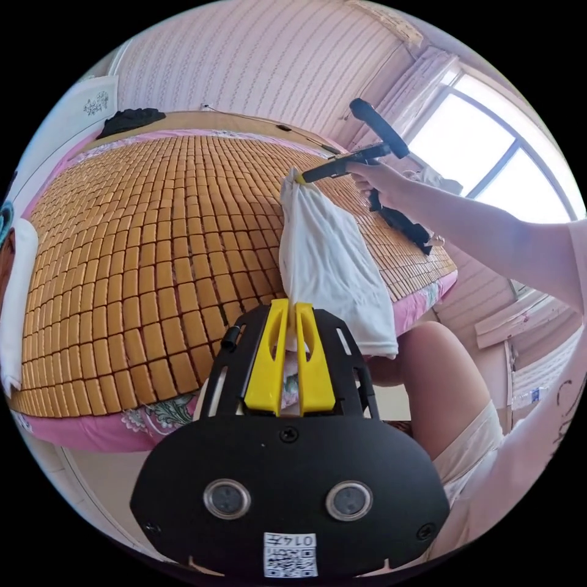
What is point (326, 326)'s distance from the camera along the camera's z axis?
0.10 m

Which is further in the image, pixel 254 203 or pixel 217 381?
pixel 254 203

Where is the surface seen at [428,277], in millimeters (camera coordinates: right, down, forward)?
(467, -77, 501)

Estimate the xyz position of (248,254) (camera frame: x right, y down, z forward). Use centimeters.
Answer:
(-7.0, -6.6, 24.1)

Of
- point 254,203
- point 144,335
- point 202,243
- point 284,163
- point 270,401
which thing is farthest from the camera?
point 284,163

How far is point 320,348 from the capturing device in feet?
0.27

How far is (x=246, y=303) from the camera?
0.669 feet

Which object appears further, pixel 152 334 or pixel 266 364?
pixel 152 334

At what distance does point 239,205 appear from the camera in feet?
0.93

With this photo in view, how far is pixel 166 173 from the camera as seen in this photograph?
0.854 ft

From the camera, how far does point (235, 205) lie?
28.0 centimetres

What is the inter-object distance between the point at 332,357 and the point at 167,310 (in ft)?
0.60

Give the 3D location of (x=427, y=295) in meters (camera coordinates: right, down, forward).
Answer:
(0.417, -0.013, 0.453)

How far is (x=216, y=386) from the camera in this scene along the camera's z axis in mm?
65

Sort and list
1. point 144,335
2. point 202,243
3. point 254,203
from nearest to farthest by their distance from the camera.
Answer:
1. point 144,335
2. point 202,243
3. point 254,203

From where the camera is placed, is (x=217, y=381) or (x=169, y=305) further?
(x=169, y=305)

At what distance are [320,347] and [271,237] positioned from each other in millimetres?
235

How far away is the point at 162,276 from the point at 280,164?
20.91 inches

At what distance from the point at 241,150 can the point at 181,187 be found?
1.158 feet

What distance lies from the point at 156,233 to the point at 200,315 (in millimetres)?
155

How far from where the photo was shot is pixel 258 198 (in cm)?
31.7

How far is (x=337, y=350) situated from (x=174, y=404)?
0.17m

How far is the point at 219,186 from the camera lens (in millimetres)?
295
